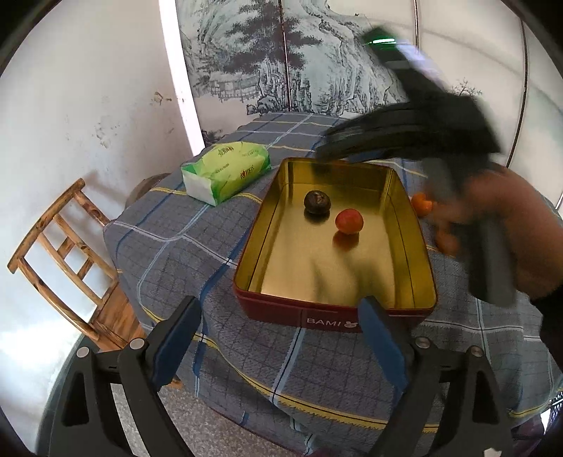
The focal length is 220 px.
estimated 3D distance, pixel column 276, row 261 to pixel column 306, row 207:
9.3 cm.
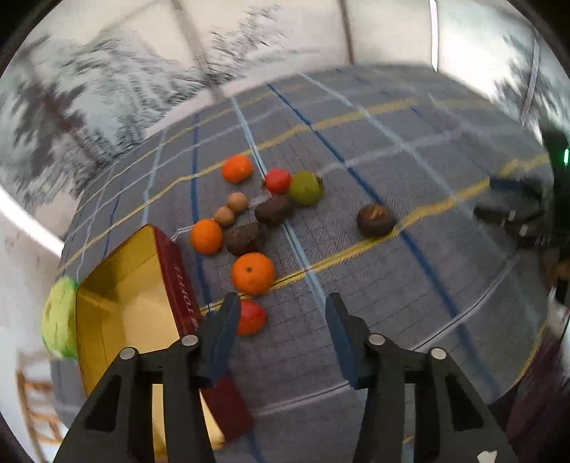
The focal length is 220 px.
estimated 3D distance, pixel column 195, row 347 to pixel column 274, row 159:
27.6 cm.
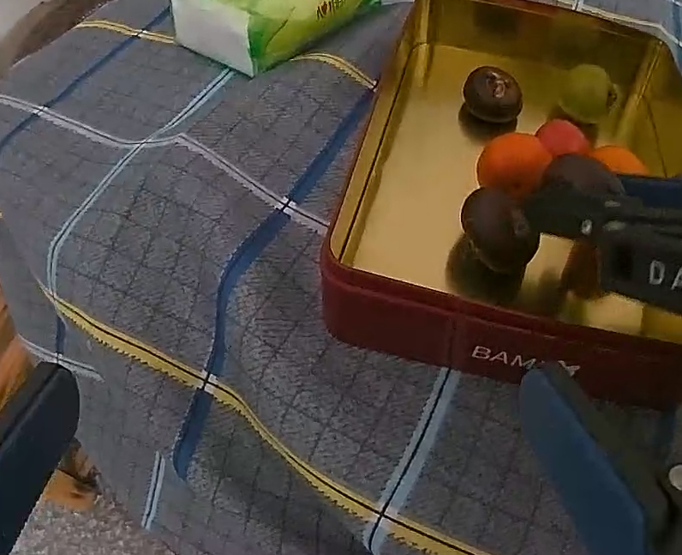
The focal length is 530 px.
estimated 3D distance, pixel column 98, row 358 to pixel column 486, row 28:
31.2 cm.
